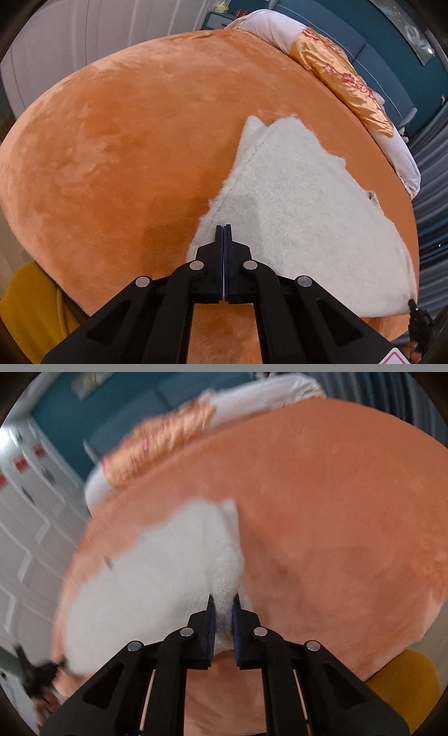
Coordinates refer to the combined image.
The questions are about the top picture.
Between the orange bed near (117,145) and pixel (226,269), the greater distance from the camera belongs to the orange bed near (117,145).
The 3D distance between pixel (116,210) and the orange bed near (117,145) comes to 2.6 in.
The range from the camera to pixel (304,70) is 25.3 in.
